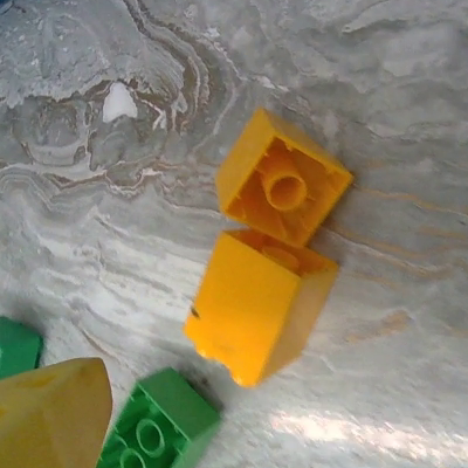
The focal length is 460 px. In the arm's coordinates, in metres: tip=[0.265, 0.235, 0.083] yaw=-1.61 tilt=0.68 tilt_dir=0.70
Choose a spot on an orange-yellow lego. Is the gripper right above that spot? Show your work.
Orange-yellow lego: at (262, 293)
Where the gripper would land: (391, 319)
Gap right in the picture ≈ -0.028 m
Gap up in the picture ≈ 0.012 m
Picture right, in the arm's axes = (cos(yaw), sin(yaw)) = (cos(-1.61), sin(-1.61)) = (-0.039, -0.999)
Picture up, in the arm's axes = (-sin(yaw), cos(yaw)) = (0.999, -0.039)
Move = gap right * picture right + gap up * picture up = -0.028 * (-0.039, -0.999) + 0.012 * (0.999, -0.039) = (0.013, 0.028) m
Target = tip + move = (0.265, 0.235) + (0.013, 0.028) = (0.278, 0.263) m
Distance to move = sqrt(0.013^2 + 0.028^2) = 0.031 m
Lined up (within 0.02 m)? 0.031 >= 0.02, so no
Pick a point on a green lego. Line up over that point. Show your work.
Green lego: at (164, 429)
Where the gripper would land: (391, 319)
Gap right in the picture ≈ -0.080 m
Gap up in the picture ≈ -0.044 m
Picture right, in the arm's axes = (cos(yaw), sin(yaw)) = (cos(-1.61), sin(-1.61)) = (-0.039, -0.999)
Picture up, in the arm's axes = (-sin(yaw), cos(yaw)) = (0.999, -0.039)
Move = gap right * picture right + gap up * picture up = -0.080 * (-0.039, -0.999) + (-0.044) * (0.999, -0.039) = (-0.041, 0.082) m
Target = tip + move = (0.265, 0.235) + (-0.041, 0.082) = (0.224, 0.317) m
Distance to move = sqrt((-0.041)^2 + 0.082^2) = 0.092 m
Lined up before the move (within 0.02 m)? 0.092 >= 0.02, so no
